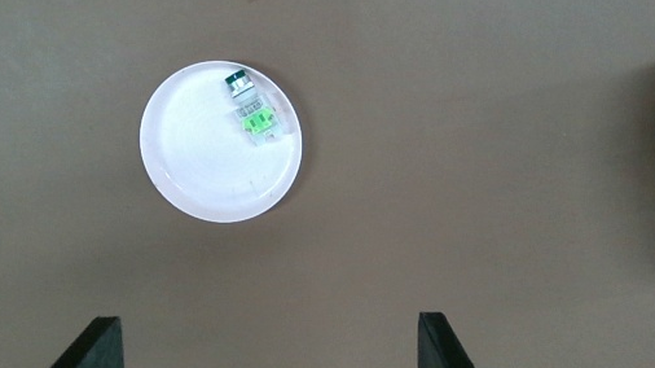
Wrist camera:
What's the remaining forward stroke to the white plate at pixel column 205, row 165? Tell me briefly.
Around 41.9 centimetres to go.
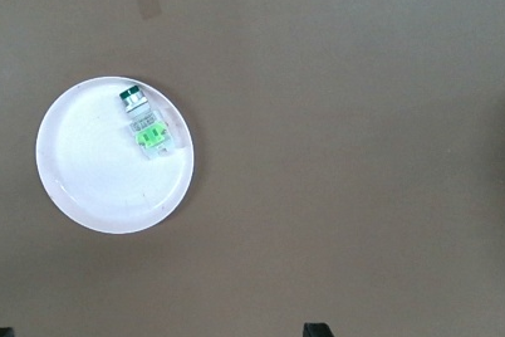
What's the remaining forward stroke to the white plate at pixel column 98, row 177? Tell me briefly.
Around 41.9 centimetres to go.
